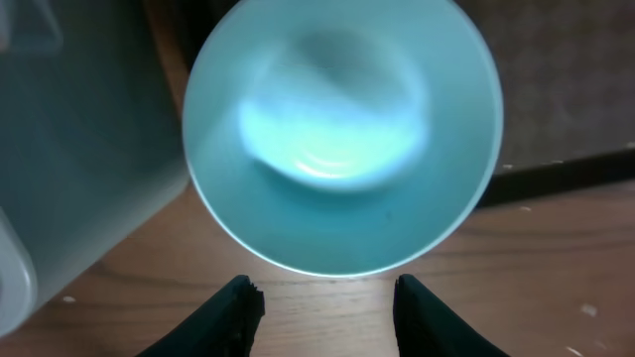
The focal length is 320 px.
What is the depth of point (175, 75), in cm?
15.2
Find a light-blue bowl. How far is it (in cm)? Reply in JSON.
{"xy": [344, 228], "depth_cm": 16.6}
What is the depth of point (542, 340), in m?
0.23
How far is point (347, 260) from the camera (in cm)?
15.2
